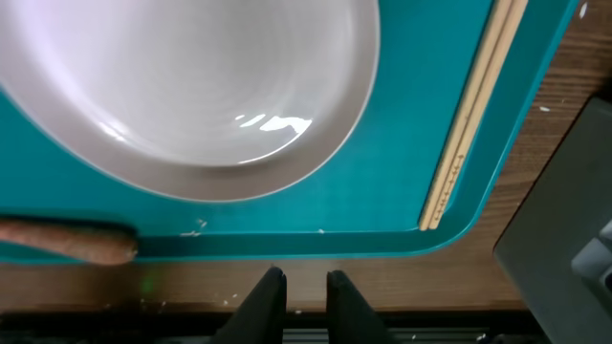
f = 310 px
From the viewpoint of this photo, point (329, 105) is 18.1 centimetres away.
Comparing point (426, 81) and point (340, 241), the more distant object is point (340, 241).
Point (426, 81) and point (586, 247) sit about 14.7 centimetres from each other.
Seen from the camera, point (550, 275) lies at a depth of 22.1 centimetres.
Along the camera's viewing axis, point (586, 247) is 19.3 centimetres out.
